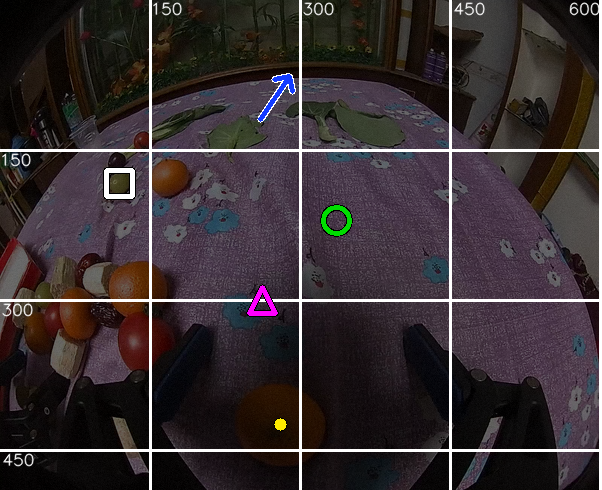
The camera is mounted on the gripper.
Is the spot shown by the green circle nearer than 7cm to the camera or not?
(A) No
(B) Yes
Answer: (A) No
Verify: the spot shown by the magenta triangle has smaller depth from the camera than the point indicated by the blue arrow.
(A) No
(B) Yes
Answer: (B) Yes
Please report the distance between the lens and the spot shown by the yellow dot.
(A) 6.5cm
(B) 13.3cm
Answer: (A) 6.5cm
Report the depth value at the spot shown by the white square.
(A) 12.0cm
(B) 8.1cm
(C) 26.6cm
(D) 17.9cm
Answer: (D) 17.9cm
